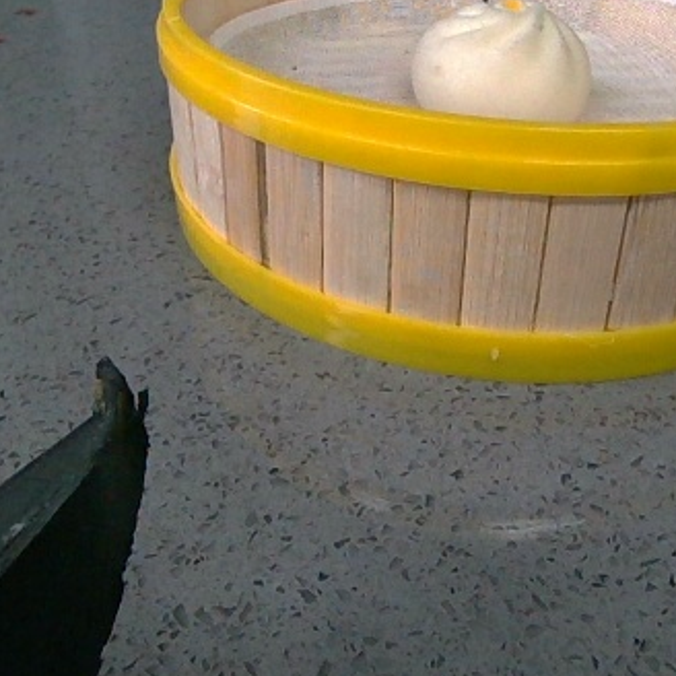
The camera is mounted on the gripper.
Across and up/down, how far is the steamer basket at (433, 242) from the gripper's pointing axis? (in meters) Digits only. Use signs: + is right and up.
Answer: (-0.003, -0.021)
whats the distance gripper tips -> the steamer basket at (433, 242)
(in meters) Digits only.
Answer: 0.087
